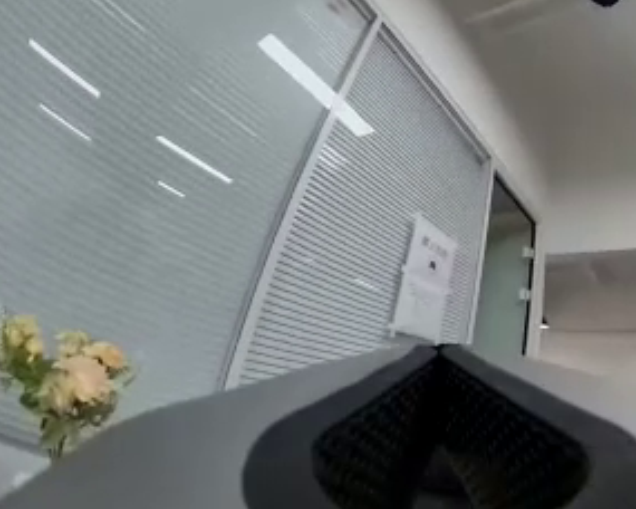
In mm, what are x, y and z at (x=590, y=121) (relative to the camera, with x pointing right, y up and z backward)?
(2339, 1110, -2130)

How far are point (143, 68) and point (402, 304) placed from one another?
1.12m

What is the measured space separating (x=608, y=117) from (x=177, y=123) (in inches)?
123.36

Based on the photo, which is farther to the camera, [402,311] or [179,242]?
[402,311]

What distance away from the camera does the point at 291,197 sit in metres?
1.00

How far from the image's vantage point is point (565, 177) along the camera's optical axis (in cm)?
225.8

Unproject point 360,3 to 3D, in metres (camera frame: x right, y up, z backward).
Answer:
(0.108, 1.011, -1.142)

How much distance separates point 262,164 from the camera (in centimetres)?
96.0

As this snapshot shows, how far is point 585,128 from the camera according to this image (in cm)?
216.8

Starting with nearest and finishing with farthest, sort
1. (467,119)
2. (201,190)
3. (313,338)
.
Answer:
1. (201,190)
2. (313,338)
3. (467,119)

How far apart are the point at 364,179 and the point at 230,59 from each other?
59.4 cm

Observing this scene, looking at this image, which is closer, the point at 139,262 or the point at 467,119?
the point at 139,262

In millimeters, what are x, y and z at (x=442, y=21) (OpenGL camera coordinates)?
(630, 1309, -1506)

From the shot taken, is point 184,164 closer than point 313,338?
Yes

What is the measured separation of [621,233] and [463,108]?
1.56 metres

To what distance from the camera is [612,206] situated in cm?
186.3

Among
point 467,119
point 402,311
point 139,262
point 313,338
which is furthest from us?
point 467,119

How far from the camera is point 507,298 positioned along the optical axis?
2244 millimetres

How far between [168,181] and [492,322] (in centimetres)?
221.2

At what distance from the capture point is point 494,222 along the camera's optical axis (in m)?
2.42

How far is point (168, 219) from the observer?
0.82 meters

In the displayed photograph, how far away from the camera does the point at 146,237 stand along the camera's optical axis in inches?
31.23

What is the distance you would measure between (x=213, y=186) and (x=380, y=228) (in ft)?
2.02
